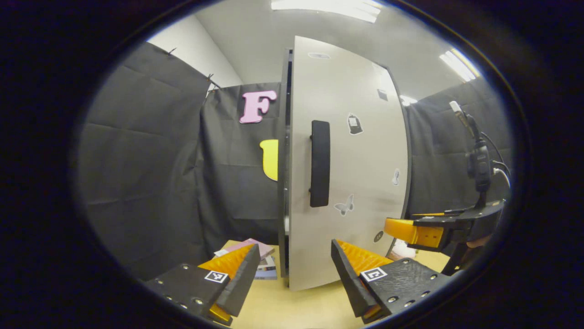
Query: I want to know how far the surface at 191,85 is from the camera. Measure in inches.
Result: That's 20.0 inches.
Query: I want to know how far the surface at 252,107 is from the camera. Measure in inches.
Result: That's 26.2 inches.
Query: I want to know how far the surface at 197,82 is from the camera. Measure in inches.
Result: That's 21.4 inches.
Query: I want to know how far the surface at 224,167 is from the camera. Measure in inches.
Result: That's 23.3 inches.
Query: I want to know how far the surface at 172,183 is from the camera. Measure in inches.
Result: That's 17.1 inches.
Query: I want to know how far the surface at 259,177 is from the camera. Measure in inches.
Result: That's 23.8 inches.
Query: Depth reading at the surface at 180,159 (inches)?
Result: About 19.1 inches.
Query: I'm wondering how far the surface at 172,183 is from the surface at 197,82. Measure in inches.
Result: Estimated: 24.0 inches.
